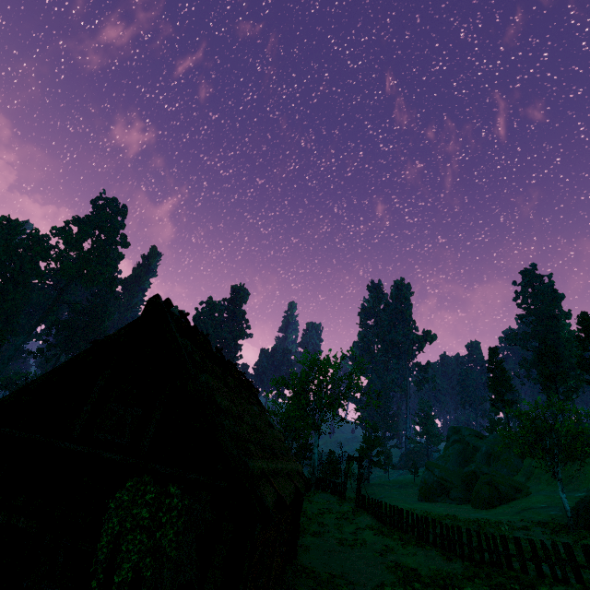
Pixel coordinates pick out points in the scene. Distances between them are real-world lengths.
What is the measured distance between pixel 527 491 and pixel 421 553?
30.4 meters

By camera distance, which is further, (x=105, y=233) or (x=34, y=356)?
(x=105, y=233)

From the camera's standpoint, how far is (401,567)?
46.6ft

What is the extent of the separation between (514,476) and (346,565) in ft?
133

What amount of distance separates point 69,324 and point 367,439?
2796 inches

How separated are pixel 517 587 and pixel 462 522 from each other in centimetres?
1665

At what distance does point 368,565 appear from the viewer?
586 inches

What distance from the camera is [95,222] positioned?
74.1m

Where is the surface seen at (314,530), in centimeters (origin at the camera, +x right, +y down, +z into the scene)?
(132, 1563, 1958)

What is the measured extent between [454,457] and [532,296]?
46.4m

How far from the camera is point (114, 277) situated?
239ft

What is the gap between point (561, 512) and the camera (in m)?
27.7

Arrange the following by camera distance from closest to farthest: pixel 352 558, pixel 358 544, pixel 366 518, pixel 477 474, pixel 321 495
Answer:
pixel 352 558, pixel 358 544, pixel 366 518, pixel 321 495, pixel 477 474

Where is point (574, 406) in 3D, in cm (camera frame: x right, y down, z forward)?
(2381, 946, 2511)

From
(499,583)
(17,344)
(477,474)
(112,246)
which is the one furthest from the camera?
(112,246)

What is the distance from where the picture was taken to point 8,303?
65.6 meters

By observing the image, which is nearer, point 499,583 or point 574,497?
point 499,583

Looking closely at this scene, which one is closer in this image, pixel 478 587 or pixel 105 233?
pixel 478 587

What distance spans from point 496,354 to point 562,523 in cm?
4075

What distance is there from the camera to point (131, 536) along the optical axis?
6.29m

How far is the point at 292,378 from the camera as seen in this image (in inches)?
1341

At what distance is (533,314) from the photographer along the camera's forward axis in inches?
2734

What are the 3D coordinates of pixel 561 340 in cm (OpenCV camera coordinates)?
(5629, 962, 6222)
